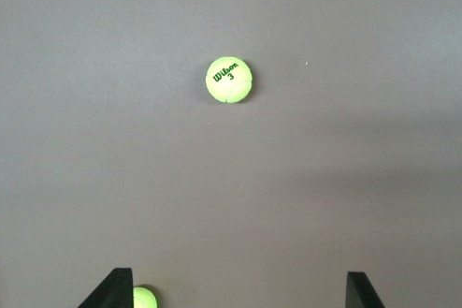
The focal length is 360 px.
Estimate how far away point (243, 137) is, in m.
0.598
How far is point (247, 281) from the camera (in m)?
0.646
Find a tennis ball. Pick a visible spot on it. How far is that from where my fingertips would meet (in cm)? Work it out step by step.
Where the fingertips would meet: at (240, 291), depth: about 16.4 cm
Tennis ball: at (229, 75), depth: about 51.9 cm
Forward = object depth - fingertip depth = 51.9 - 16.4 = 35.5 cm
Right of the fingertips: about -3.7 cm
Down from the fingertips: about -17.6 cm
Distance = sqrt(forward^2 + right^2 + down^2) = sqrt(35.5^2 + (-3.7)^2 + (-17.6)^2) = 39.8 cm
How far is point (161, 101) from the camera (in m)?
0.591
